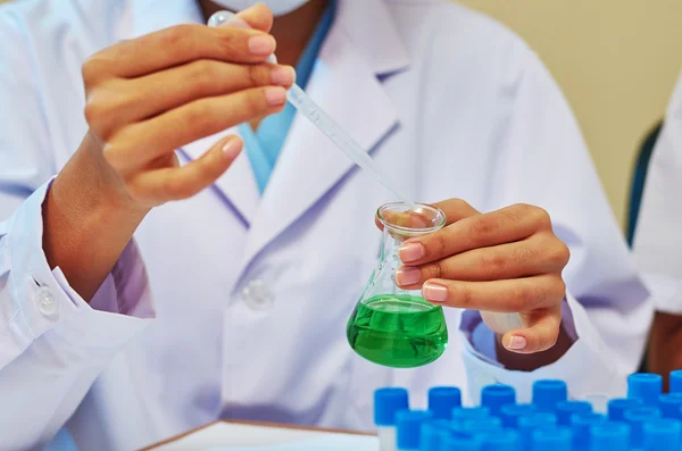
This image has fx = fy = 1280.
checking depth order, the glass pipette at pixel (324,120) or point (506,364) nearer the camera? The glass pipette at pixel (324,120) is the nearer one.
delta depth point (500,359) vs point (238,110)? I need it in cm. My estimate is 19.7 cm.
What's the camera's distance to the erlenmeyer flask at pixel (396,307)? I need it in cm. Looks like 65.6 cm.
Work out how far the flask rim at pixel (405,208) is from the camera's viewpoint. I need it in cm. It's 66.5 cm away.
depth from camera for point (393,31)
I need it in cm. Point (393,31) sits about 95.2 cm away.
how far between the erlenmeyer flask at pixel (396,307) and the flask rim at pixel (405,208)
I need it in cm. My estimate is 5.2 cm.
